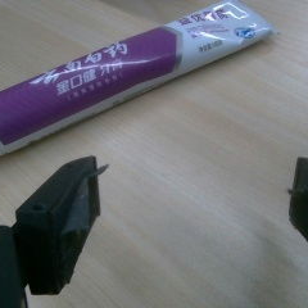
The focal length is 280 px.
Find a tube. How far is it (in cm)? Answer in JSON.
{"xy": [90, 71], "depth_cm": 14.5}
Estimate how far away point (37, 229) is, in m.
0.063
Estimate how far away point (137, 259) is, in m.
0.121
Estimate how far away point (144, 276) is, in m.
0.117
